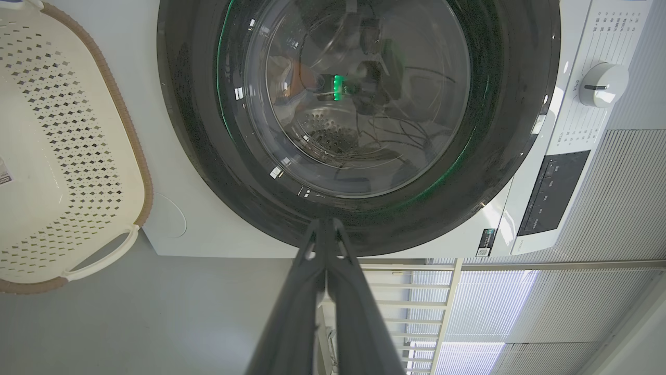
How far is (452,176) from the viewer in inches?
12.54

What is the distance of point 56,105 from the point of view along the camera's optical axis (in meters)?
0.315

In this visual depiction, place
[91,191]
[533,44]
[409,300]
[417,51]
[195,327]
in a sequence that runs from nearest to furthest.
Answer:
1. [533,44]
2. [417,51]
3. [91,191]
4. [195,327]
5. [409,300]

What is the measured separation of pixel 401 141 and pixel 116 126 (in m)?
0.385

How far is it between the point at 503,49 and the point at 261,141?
0.975 ft

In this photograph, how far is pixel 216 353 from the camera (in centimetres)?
70.0

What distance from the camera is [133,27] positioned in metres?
0.291

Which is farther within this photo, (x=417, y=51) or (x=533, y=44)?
(x=417, y=51)

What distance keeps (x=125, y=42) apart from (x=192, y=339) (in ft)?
2.111

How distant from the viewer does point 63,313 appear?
0.336 meters

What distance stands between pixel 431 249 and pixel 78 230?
0.512 m

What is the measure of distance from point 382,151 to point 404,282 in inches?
53.31

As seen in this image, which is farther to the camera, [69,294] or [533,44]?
[69,294]

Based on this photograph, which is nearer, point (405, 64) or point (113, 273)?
point (405, 64)

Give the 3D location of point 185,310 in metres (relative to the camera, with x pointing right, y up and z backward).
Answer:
(-0.344, -0.306, -0.589)

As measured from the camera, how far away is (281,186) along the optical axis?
35.4 centimetres

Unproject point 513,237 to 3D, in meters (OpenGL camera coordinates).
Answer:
(0.294, -0.090, -0.398)

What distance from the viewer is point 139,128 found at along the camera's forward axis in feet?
1.168

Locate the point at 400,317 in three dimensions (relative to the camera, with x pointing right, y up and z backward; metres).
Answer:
(0.450, -0.885, -1.620)

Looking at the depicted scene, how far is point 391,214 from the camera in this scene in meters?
0.351

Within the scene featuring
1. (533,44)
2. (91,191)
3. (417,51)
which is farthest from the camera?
(91,191)

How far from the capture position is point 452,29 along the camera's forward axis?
0.877 feet

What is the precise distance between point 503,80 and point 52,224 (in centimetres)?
58.9
